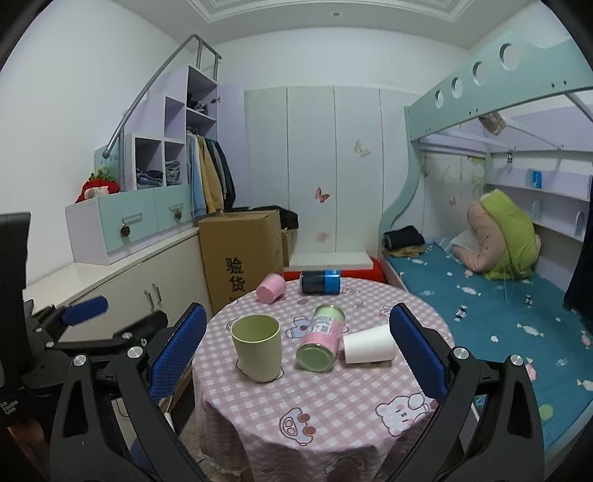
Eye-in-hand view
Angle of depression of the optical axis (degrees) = 15
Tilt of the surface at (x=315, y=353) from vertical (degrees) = 4
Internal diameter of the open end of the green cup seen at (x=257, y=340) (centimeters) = 7.2
